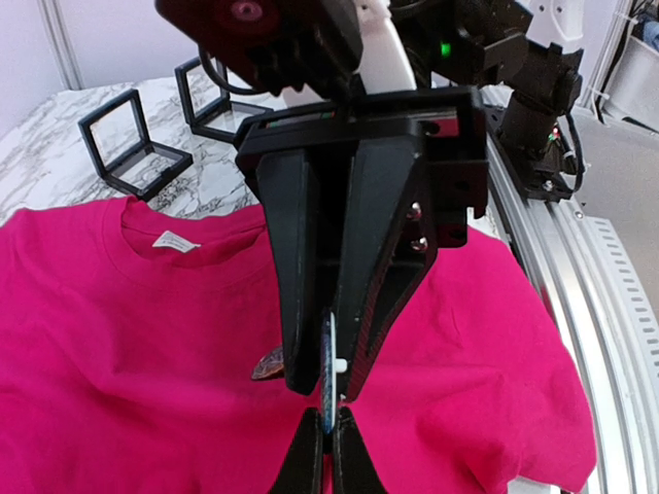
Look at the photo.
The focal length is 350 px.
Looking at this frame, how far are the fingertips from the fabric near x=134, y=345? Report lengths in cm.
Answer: 14.8
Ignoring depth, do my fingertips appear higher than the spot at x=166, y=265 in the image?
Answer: no
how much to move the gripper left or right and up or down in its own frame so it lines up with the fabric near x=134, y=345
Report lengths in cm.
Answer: left 11.6, then down 4.7
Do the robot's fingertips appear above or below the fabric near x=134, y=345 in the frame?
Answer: below
